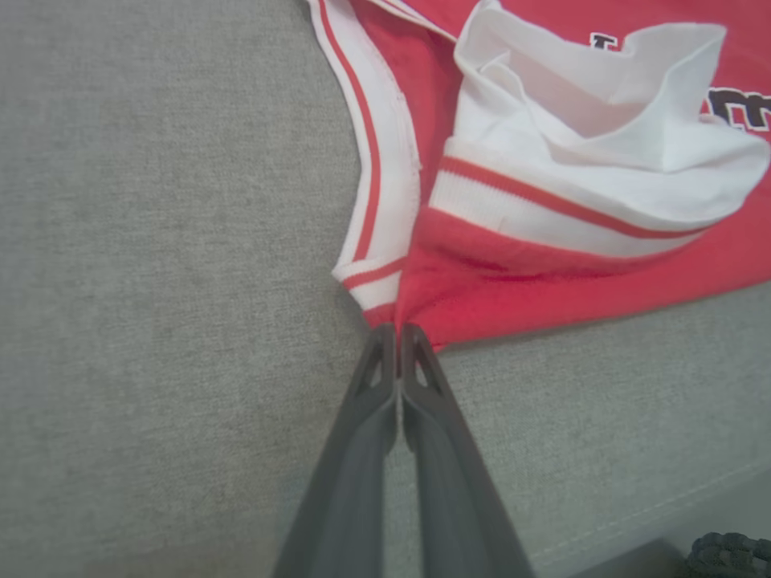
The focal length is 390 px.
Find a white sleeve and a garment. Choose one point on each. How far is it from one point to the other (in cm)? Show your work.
White sleeve: pixel (589, 167), depth ≈ 11.3 cm
Garment: pixel (547, 247), depth ≈ 11.2 cm
Gap across the image ≈ 2.7 cm
Depth gap = 11.3 − 11.2 = 0.1 cm
Distance = √(gap across the image² + depth gap²) = √(2.7² + 0.1²) = 2.7 cm
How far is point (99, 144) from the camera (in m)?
0.127
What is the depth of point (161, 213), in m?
0.125
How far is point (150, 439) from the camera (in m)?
0.106
